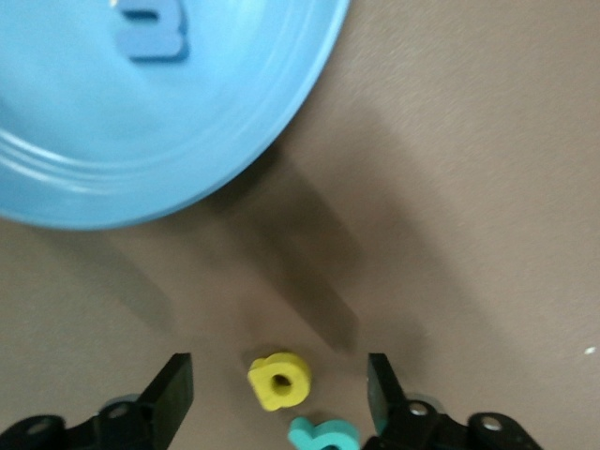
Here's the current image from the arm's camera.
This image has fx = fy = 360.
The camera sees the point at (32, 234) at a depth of 16.2 cm.
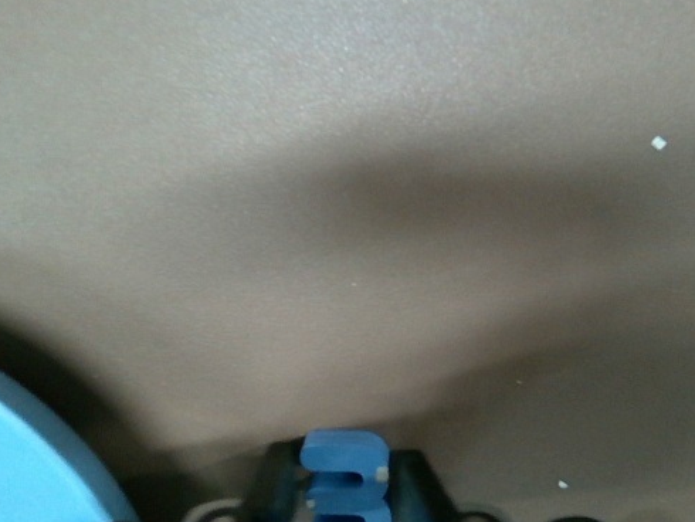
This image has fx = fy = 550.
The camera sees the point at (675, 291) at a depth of 13.0 cm.
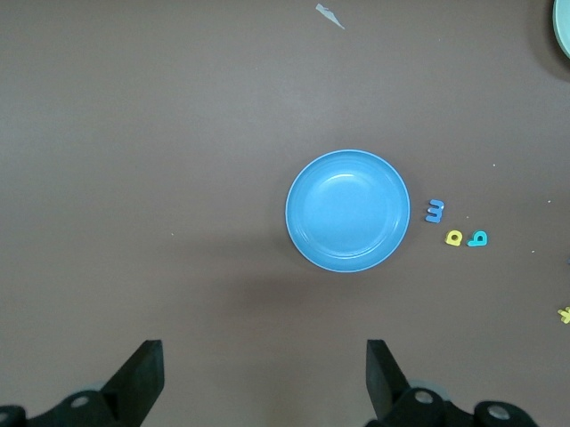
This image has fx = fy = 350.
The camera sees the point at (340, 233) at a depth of 57.0 cm.
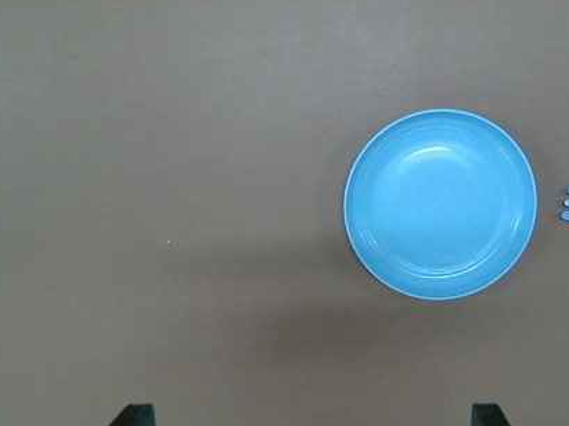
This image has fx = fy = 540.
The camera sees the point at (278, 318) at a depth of 59.8 cm.
